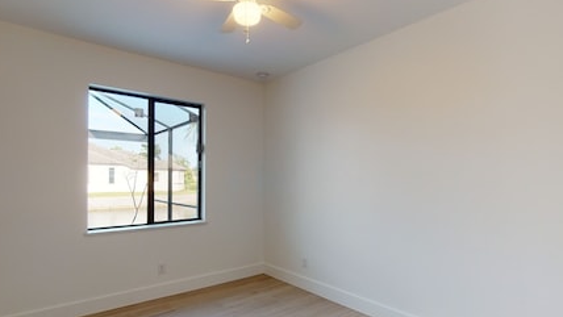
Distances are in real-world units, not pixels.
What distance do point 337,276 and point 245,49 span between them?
247 cm

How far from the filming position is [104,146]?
342cm

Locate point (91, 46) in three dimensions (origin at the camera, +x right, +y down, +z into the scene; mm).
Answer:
(-1789, -1045, 3266)

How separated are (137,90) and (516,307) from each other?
373 centimetres

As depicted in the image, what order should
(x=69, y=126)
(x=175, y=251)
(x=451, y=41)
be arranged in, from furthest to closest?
(x=175, y=251)
(x=69, y=126)
(x=451, y=41)

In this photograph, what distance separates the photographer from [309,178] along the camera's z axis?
3825mm

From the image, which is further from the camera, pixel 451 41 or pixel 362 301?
pixel 362 301

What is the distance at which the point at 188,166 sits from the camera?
4004 mm

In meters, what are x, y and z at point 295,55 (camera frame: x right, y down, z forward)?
(0.15, -1.05, 3.55)

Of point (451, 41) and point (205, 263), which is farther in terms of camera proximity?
point (205, 263)

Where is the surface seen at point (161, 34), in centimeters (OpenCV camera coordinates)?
(-105, -108, 304)

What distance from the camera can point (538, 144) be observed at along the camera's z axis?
2140 millimetres

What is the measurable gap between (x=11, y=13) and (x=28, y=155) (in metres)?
1.12

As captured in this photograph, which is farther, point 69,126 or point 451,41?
point 69,126

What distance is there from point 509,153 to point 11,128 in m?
3.84

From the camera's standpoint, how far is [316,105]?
3.77 metres

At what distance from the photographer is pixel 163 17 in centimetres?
273

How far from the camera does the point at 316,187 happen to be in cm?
374

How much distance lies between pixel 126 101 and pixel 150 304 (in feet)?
6.90

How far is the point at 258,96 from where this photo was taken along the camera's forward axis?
4476 millimetres

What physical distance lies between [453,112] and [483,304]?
1.42 meters

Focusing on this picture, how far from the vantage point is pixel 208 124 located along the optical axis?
13.3 feet

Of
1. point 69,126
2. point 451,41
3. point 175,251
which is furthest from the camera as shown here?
point 175,251
